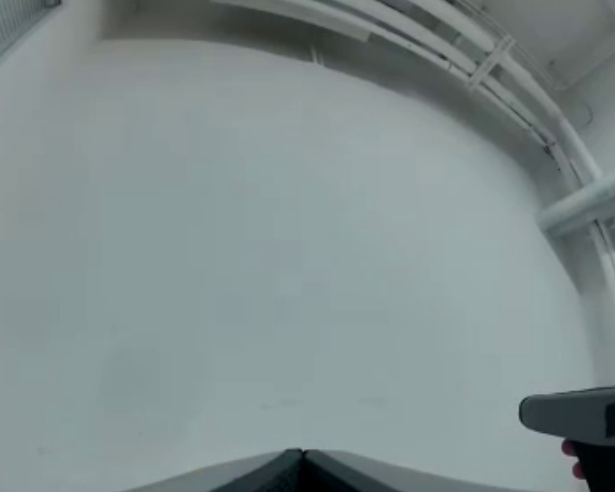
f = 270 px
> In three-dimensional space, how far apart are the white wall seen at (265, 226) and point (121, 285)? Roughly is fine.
400 mm
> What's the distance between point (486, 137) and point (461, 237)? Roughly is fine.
1223 mm
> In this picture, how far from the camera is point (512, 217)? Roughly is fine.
1413 mm
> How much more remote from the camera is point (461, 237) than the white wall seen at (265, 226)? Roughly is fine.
328 mm
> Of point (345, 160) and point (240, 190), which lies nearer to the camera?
Point (240, 190)
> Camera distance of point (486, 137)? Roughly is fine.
1792 mm
